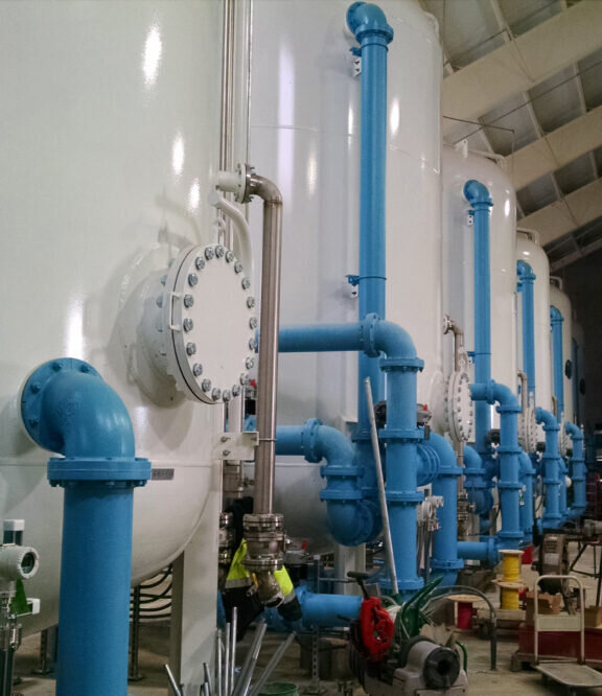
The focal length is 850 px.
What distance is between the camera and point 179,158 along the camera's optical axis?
8.25ft

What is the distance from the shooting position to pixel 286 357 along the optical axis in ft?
16.7

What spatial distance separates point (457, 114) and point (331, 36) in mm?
4427

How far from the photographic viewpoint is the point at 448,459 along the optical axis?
5648mm

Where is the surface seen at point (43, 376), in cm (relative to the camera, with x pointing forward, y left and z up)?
(195, 59, -7)

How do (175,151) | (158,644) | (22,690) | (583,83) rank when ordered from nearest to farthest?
(175,151) → (22,690) → (158,644) → (583,83)

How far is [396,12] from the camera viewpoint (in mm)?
5652

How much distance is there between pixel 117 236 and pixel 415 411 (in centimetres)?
261

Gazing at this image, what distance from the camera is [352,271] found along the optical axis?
16.9 feet

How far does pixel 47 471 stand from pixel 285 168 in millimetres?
3587

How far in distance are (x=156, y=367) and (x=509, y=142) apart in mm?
10856

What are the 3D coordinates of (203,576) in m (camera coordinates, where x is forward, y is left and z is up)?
(2.99, 0.34, -0.80)

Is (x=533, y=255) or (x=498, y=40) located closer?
(x=498, y=40)

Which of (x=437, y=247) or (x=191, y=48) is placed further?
(x=437, y=247)

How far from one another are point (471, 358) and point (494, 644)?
10.4 ft

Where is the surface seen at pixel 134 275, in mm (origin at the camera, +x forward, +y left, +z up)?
(2281, 446, 194)

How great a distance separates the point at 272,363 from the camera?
2.88m

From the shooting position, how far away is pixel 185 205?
255cm

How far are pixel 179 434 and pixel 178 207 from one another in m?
0.67

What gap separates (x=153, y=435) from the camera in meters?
2.35

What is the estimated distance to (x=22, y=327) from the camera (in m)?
1.98

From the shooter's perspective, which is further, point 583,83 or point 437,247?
point 583,83

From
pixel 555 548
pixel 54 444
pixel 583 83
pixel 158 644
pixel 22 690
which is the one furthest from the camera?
pixel 583 83
